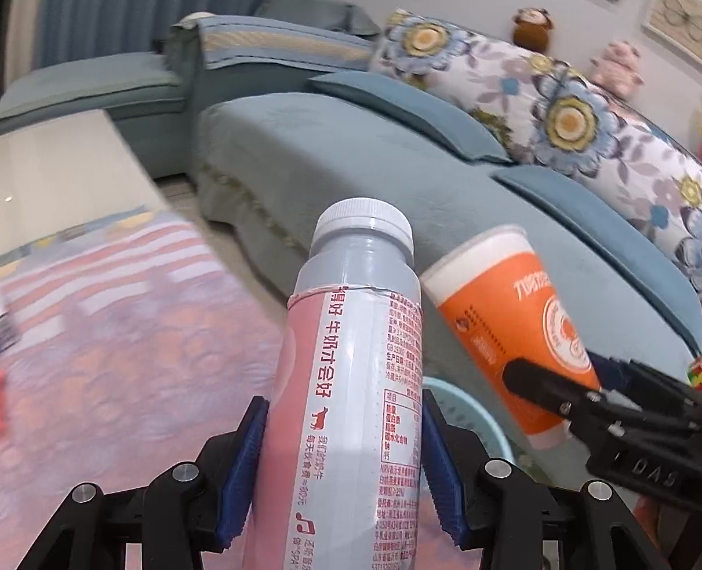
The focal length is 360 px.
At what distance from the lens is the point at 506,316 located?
0.532 ft

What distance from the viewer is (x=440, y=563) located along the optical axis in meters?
0.196

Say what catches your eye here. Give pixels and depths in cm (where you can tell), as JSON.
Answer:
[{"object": "cup", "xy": [512, 324], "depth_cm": 16.1}, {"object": "teal sofa", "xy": [402, 174], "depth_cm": 67.7}, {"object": "glossy low table", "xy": [25, 174]}, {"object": "pink patterned rug", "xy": [83, 395], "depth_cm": 21.8}]

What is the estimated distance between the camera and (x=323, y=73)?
1.085 m

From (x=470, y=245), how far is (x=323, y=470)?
13.4 cm

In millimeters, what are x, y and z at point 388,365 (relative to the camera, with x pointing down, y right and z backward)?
(21, 10, -93)

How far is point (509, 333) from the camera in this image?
0.162 metres

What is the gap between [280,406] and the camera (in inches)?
3.53

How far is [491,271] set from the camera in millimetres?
167

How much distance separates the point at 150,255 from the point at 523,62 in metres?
1.103

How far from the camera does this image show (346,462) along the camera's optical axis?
77 mm

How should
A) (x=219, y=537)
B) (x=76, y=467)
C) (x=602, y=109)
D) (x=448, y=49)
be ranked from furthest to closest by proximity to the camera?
(x=448, y=49)
(x=602, y=109)
(x=76, y=467)
(x=219, y=537)

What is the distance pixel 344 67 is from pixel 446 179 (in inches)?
29.48

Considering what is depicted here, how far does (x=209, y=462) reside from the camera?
74 mm

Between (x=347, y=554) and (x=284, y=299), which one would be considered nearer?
(x=347, y=554)

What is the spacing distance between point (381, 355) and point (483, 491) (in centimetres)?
4.4

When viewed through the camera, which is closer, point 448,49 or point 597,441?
point 597,441

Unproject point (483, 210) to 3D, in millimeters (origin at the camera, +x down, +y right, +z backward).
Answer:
(-146, 254, -643)
